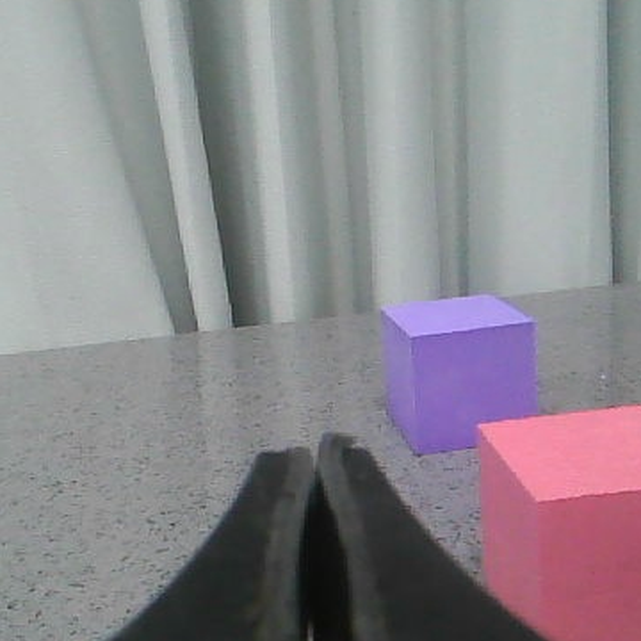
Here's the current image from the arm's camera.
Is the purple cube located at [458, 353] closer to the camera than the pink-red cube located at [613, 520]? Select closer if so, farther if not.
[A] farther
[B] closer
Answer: A
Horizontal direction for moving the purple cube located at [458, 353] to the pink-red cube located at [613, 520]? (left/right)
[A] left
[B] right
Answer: B
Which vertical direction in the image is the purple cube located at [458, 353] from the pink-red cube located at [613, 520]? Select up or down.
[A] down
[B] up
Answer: B
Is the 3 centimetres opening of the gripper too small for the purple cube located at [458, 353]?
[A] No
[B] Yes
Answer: B
